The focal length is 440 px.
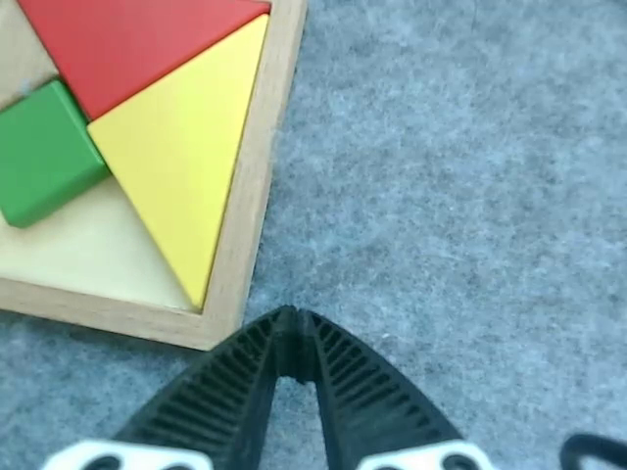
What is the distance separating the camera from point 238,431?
8.0 centimetres

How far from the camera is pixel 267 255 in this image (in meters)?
0.14

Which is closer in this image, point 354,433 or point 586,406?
point 354,433

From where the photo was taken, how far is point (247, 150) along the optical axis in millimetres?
135

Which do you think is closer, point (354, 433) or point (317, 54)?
point (354, 433)

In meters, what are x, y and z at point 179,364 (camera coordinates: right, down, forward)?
(-0.044, 0.040, 0.136)

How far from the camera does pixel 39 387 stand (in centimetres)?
13.7

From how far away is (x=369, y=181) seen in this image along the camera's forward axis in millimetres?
140

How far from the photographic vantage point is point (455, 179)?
139 mm

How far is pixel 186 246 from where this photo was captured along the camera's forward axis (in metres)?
0.13

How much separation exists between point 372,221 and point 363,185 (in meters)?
0.01

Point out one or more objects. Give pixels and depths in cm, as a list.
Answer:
- wooden tray (257,147): 13.5 cm
- red triangle (128,40): 14.1 cm

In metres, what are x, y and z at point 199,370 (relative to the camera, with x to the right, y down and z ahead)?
(-0.027, 0.029, 0.095)

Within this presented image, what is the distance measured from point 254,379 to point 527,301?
0.09 m

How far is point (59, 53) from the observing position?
0.14 metres

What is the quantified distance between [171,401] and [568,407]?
11.1 cm

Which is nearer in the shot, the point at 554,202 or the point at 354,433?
the point at 354,433

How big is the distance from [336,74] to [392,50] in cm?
2.0
